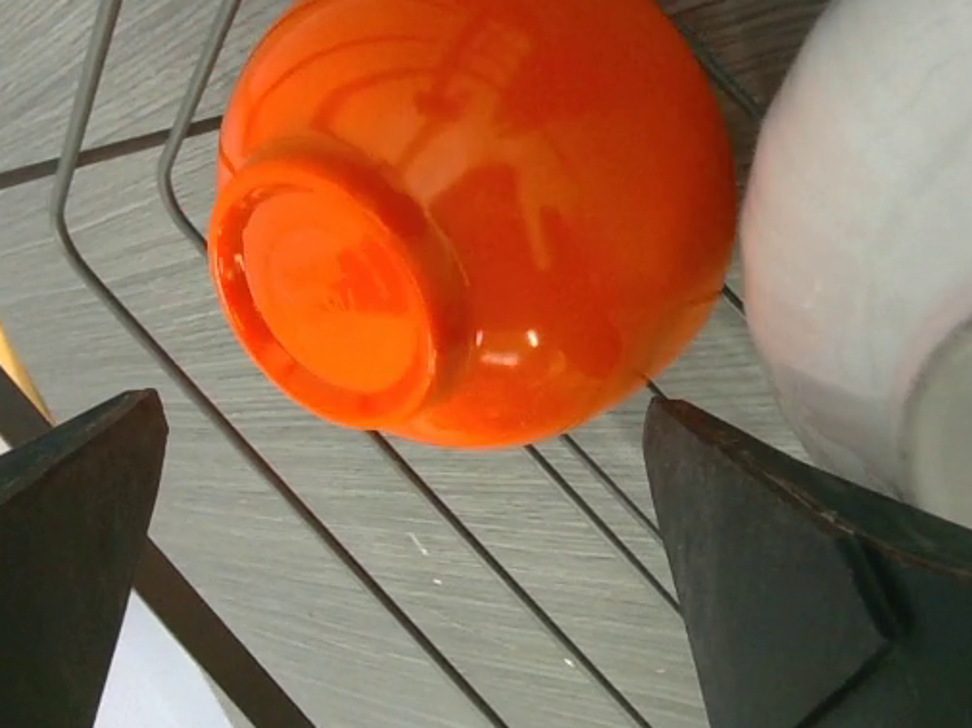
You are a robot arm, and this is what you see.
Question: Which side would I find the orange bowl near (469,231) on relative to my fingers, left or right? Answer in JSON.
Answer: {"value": "right"}

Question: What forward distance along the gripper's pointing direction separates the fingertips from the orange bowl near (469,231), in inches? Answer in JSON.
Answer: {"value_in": 0.3}

